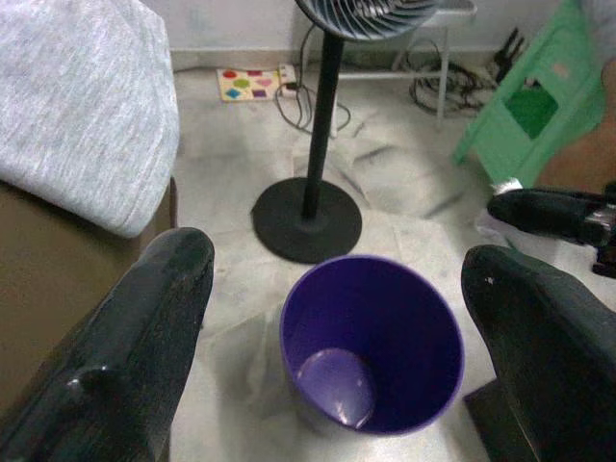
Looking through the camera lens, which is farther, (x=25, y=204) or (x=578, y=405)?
(x=25, y=204)

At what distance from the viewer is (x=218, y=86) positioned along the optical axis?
1.328 meters

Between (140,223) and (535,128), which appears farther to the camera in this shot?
(535,128)

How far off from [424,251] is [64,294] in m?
0.947

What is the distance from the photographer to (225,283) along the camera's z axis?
35.43 inches

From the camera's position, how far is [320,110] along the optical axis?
773 millimetres

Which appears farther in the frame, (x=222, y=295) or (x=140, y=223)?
(x=222, y=295)

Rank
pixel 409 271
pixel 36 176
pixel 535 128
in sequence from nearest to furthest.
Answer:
pixel 36 176 < pixel 409 271 < pixel 535 128

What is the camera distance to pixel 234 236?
97.6 cm

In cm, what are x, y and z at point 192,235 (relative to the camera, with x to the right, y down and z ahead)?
(-2.9, 0.0, 9.5)

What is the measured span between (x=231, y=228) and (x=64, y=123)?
2.668 ft

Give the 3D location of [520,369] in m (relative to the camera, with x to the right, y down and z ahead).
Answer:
(0.041, 0.027, 0.076)

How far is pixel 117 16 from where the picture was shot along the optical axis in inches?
9.17

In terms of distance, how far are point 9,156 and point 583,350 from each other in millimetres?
195

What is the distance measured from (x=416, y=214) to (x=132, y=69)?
96.7 centimetres

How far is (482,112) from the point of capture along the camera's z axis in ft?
3.723

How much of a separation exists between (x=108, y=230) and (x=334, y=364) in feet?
2.211

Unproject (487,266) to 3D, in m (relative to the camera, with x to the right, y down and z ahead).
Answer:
(0.041, 0.008, 0.090)

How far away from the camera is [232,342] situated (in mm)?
826

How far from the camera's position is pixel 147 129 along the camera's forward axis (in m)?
0.225

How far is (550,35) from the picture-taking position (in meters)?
0.929

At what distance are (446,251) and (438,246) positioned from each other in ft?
0.077

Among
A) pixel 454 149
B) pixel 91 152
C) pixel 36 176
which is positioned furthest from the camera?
pixel 454 149
